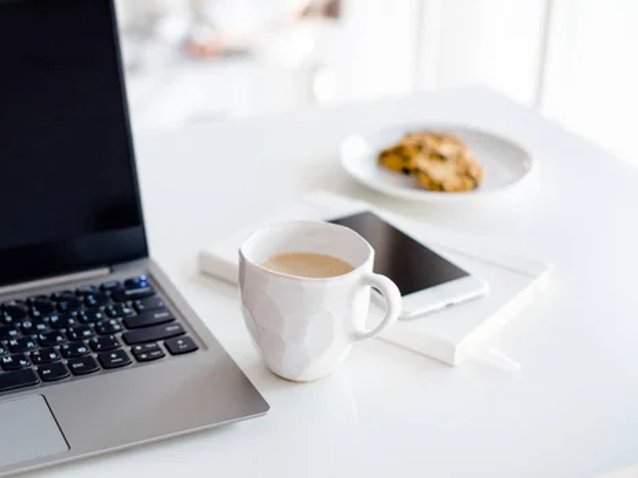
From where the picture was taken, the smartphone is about 1.019 m away.
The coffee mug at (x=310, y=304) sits 0.900 m from the camera.
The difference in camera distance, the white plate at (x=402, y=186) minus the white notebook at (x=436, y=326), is 0.217 m.
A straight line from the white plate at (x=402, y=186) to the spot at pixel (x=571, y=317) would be 0.219 m long.
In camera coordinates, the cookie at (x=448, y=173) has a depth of 1.162 m.
